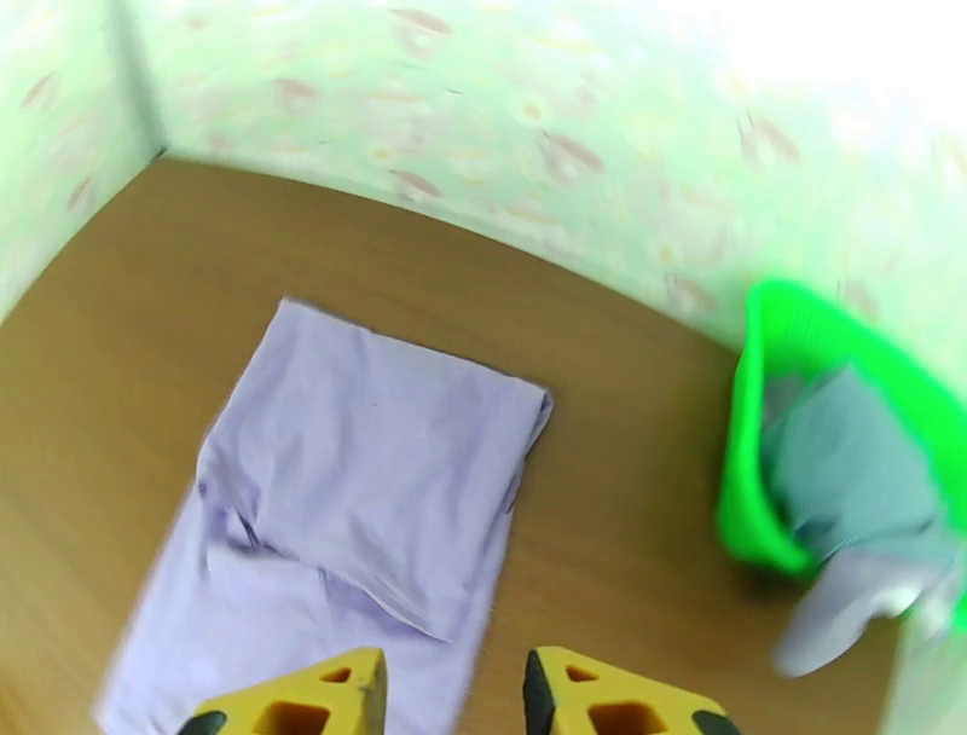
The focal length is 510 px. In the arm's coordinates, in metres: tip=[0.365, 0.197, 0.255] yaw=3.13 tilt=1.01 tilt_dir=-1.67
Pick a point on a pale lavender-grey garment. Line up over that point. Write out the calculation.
Pale lavender-grey garment: at (846, 611)
Where the gripper would land: (428, 664)
Error right in the image: about 0.246 m
Error up in the image: about -0.004 m
Image right, in the arm's axes = (cos(yaw), sin(yaw)) = (cos(3.13), sin(3.13)) = (-1.000, 0.012)
Image up, in the arm's axes = (-sin(yaw), cos(yaw)) = (-0.012, -1.000)
Move = error right * image right + error up * image up = 0.246 * (-1.000, 0.012) + (-0.004) * (-0.012, -1.000) = (-0.246, 0.007) m
Target = tip + move = (0.365, 0.197) + (-0.246, 0.007) = (0.119, 0.204) m
Length of the move = sqrt((-0.246)^2 + 0.007^2) = 0.246 m
Lined up to begin with (within 0.02 m)? 0.246 >= 0.02, so no
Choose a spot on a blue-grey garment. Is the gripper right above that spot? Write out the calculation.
Blue-grey garment: at (846, 473)
Where the gripper would land: (428, 664)
Error right in the image: about 0.254 m
Error up in the image: about 0.082 m
Image right, in the arm's axes = (cos(yaw), sin(yaw)) = (cos(3.13), sin(3.13)) = (-1.000, 0.012)
Image up, in the arm's axes = (-sin(yaw), cos(yaw)) = (-0.012, -1.000)
Move = error right * image right + error up * image up = 0.254 * (-1.000, 0.012) + 0.082 * (-0.012, -1.000) = (-0.255, -0.079) m
Target = tip + move = (0.365, 0.197) + (-0.255, -0.079) = (0.110, 0.118) m
Length of the move = sqrt((-0.255)^2 + (-0.079)^2) = 0.267 m
Lined up (within 0.02 m)? 0.267 >= 0.02, so no
